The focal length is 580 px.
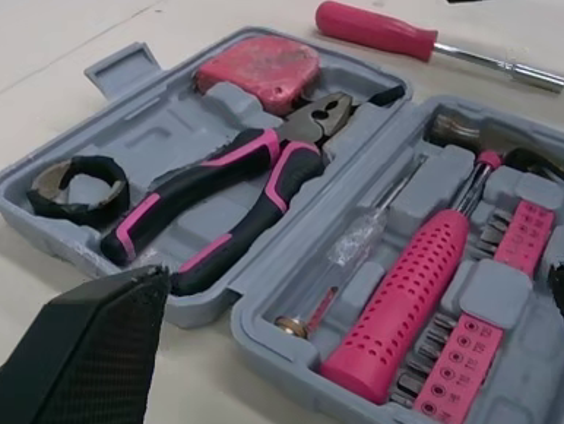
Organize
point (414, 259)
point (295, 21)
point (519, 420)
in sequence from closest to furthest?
point (519, 420)
point (414, 259)
point (295, 21)

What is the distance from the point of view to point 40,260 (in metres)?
0.228

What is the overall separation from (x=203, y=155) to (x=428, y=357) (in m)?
0.136

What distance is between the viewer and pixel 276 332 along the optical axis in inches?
7.36

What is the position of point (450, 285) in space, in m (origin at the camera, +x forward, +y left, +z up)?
(0.211, -0.063, -0.028)

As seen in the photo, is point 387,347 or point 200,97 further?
point 200,97

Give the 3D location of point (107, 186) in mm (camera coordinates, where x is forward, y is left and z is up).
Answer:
(251, 75, 11)

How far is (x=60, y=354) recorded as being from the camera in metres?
0.066

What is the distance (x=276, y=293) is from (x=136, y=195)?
0.280 feet

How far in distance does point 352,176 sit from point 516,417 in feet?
0.397

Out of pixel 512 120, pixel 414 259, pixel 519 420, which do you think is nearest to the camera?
pixel 519 420

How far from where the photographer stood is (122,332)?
80 millimetres

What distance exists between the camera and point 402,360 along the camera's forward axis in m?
0.190

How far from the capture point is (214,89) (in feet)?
1.008

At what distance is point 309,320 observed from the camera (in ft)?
0.648

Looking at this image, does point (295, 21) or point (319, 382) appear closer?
point (319, 382)

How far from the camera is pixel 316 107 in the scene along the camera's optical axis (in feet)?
0.971

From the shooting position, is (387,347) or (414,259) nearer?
(387,347)

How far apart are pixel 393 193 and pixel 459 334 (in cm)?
7.9

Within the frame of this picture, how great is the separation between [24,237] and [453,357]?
174 millimetres

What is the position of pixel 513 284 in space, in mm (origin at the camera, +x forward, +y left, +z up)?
(203, -85, -26)

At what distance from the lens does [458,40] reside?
1.277ft

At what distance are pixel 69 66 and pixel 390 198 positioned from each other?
8.85 inches
